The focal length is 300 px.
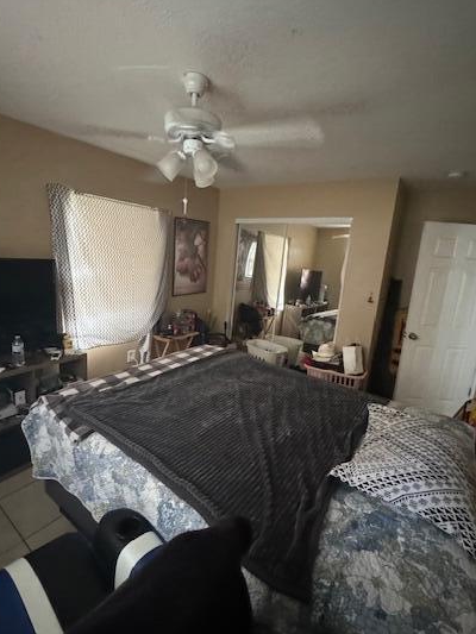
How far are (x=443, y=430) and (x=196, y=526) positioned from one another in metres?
1.26

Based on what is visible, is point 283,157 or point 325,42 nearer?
point 325,42

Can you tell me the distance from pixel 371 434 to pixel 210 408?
2.80ft

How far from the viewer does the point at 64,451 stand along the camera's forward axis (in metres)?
1.50

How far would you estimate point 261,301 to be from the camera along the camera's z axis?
4.09 m

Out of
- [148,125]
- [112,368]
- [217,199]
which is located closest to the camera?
[148,125]

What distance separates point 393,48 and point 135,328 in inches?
113

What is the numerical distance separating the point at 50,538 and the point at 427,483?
1.86m

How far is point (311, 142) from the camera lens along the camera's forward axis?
2052mm

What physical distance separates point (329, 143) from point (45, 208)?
217cm

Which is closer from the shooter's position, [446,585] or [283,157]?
[446,585]

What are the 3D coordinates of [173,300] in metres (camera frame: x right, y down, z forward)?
(-0.79, -0.20, 3.56)

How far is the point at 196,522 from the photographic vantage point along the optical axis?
105cm

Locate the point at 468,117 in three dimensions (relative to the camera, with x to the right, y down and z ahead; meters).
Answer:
(1.20, -1.05, 1.58)

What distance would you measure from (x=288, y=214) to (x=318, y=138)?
1403mm

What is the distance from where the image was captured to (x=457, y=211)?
2969mm

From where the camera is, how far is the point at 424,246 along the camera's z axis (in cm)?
294

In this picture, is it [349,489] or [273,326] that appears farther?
[273,326]

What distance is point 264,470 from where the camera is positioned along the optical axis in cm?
127

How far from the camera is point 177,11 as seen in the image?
3.30 ft

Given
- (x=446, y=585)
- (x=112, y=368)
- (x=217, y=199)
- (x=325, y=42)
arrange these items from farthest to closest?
(x=217, y=199) > (x=112, y=368) > (x=325, y=42) > (x=446, y=585)

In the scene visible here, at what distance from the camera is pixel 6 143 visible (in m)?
1.98

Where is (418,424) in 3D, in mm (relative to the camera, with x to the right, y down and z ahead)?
(875, 521, 1484)
